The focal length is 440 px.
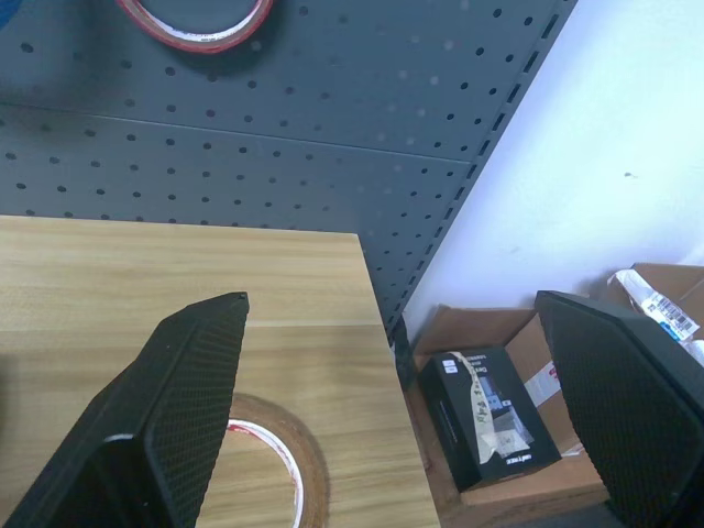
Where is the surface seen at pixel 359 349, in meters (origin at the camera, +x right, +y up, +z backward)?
(0.009, -0.061, -0.310)

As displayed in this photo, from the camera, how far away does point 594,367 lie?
0.08 m

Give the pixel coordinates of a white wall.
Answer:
(595, 143)

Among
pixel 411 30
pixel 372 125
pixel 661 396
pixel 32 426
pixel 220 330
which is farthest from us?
pixel 372 125

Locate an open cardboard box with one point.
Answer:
(561, 480)

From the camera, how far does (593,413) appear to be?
0.265 feet

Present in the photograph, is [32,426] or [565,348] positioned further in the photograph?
[32,426]

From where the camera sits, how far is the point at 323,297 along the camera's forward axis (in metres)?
0.34

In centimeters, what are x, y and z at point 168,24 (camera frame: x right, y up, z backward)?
(-9.5, 12.7, -22.8)

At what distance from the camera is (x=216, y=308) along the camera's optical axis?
87 millimetres

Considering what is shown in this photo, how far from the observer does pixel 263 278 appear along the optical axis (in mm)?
334

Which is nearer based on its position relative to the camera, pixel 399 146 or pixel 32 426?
pixel 32 426

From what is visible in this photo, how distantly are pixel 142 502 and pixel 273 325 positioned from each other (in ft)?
0.81

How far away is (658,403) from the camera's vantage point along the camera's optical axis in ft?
0.21

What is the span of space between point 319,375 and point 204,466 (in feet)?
0.69

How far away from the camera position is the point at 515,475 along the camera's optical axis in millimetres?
708

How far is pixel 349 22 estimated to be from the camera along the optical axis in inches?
9.92

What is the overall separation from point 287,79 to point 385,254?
0.692 feet

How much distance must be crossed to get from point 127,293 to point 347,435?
0.575 ft
